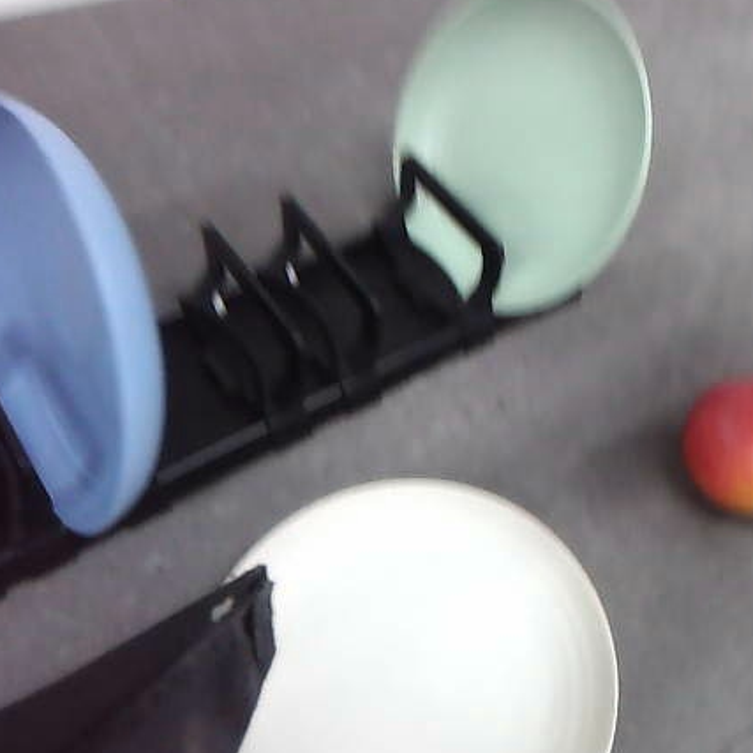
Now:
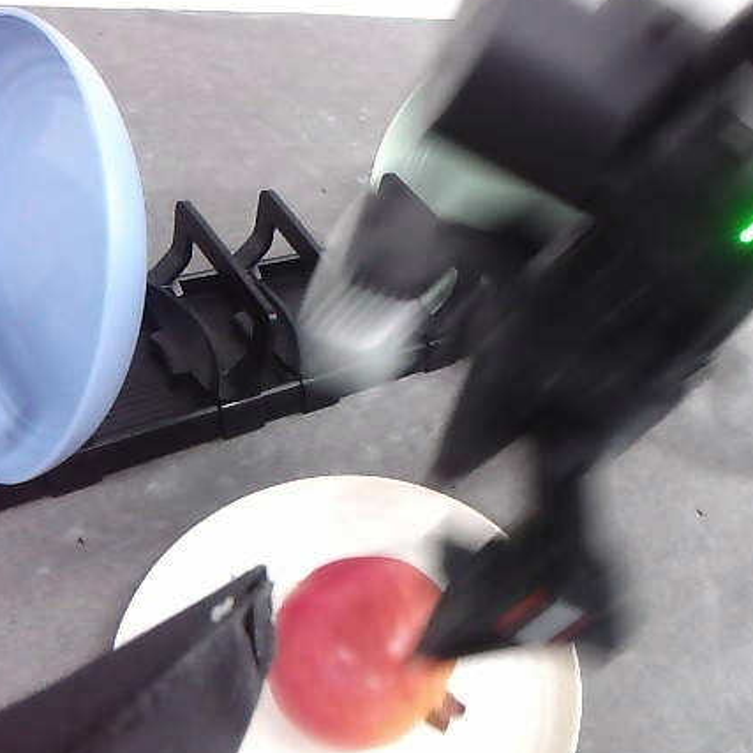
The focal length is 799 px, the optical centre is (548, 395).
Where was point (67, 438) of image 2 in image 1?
[120, 503]
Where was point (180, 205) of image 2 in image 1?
[204, 228]
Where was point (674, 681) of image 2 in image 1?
[719, 658]
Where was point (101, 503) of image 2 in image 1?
[173, 529]
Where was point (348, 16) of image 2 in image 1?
out of view
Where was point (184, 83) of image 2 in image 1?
[210, 64]
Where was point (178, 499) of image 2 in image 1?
[241, 518]
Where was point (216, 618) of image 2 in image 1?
on the gripper
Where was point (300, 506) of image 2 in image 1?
[348, 521]
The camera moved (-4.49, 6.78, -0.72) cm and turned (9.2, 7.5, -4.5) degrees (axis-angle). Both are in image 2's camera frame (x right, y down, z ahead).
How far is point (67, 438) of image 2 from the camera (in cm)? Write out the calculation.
Same point in image 1: (120, 503)
Lens distortion: small
Corrected for the turn = (120, 503) rotated by (-9.2, -7.5, 4.5) degrees = (-58, 610)
Disparity in y = 610 - 438 = 172 px
Pixels from centre = 610 - 395 = 215 px
Depth = (focal length · move down - pixels from centre · move ahead) / disparity = (799 · 6.78 - 215 · (-0.72)) / 172 = (5417.22 - (-154.8)) / 172 = 5572.02 / 172 = 32.4 cm
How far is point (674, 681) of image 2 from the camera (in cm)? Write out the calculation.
Same point in image 1: (719, 658)
Lens distortion: small
Corrected for the turn = (719, 658) rotated by (-9.2, -7.5, 4.5) degrees = (593, 813)
Disparity in y = 813 - 681 = 132 px
Pixels from centre = 813 - 395 = 418 px
Depth = (focal length · move down - pixels from centre · move ahead) / disparity = (799 · 6.78 - 418 · (-0.72)) / 132 = (5417.22 - (-300.96)) / 132 = 5718.18 / 132 = 43.3 cm
